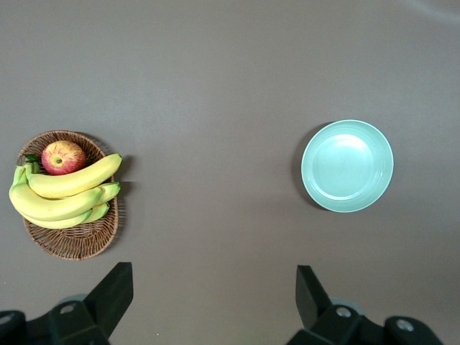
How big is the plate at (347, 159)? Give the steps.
Real span ≈ 19.7 cm
Opposite edges: (301, 166), (393, 166)
Span in pixels = 393 − 301 = 92 px
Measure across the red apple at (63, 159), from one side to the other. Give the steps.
Real span ≈ 6.5 cm
Opposite edges: (57, 141), (68, 173)
Span in pixels = √((68 − 57)² + (173 − 141)²) = 34 px
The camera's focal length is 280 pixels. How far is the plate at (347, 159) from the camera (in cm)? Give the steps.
Distance from the camera = focal length × real span / span in pixels = 280 × 19.7 / 92 = 60.0 cm
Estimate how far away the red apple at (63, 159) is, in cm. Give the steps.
Distance from the camera = focal length × real span / span in pixels = 280 × 6.5 / 34 = 53.5 cm
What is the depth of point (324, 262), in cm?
64.5
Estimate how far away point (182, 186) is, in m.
0.614
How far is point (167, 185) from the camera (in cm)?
61.3
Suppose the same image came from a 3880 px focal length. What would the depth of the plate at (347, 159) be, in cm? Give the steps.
Distance from the camera = focal length × real span / span in pixels = 3880 × 19.7 / 92 = 830.8 cm
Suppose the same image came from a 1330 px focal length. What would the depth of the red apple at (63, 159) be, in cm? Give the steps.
Distance from the camera = focal length × real span / span in pixels = 1330 × 6.5 / 34 = 254.3 cm
